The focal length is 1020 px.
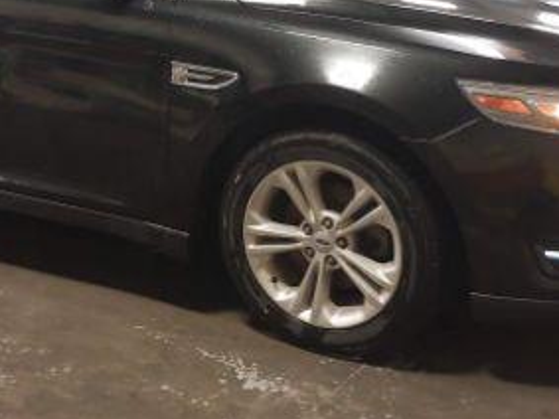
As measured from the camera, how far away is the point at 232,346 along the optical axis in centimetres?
312

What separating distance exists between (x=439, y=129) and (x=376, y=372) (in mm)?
743

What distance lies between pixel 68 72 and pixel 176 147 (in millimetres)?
450

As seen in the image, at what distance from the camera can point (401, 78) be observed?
274 cm

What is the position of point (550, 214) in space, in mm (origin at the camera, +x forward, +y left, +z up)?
(2707, -697, -10)

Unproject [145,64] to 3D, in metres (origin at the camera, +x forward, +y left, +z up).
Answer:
(3.05, 0.41, 0.44)

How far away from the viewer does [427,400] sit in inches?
112

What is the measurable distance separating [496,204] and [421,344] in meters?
0.63

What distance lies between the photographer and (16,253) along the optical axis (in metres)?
3.81

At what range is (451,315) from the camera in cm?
329

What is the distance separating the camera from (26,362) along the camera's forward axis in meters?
3.00

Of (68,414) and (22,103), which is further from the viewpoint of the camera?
(22,103)

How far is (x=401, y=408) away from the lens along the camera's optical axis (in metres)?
2.81

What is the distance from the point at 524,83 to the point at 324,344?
3.14 feet

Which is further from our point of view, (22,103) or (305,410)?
(22,103)

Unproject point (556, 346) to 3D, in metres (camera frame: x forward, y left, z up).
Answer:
(3.18, -0.83, -0.41)

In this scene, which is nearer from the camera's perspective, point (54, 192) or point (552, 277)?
point (552, 277)

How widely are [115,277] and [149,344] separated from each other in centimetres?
56

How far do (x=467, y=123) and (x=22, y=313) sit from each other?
1567 millimetres

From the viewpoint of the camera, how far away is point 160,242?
3.21 m

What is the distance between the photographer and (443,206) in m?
2.83
